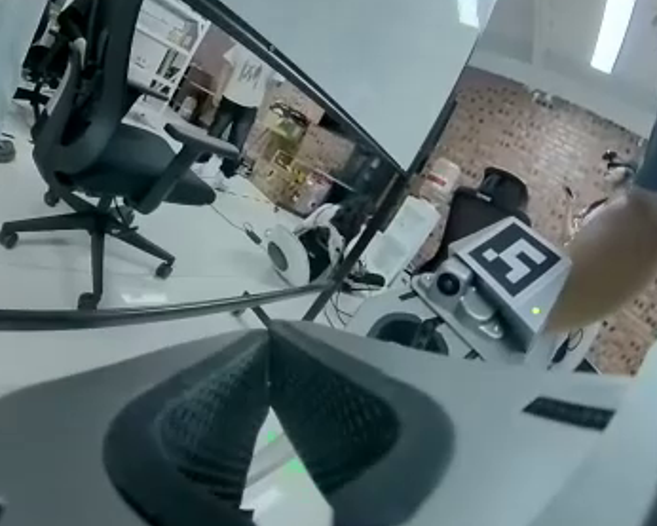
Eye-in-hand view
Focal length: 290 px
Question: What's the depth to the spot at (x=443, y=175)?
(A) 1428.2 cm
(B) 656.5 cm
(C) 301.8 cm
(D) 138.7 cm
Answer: C

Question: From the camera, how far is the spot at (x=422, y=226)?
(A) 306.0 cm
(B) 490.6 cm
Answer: A

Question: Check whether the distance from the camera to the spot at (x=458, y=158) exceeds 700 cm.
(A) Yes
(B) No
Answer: B

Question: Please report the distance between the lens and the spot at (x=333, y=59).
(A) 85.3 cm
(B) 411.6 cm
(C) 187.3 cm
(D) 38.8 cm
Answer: D

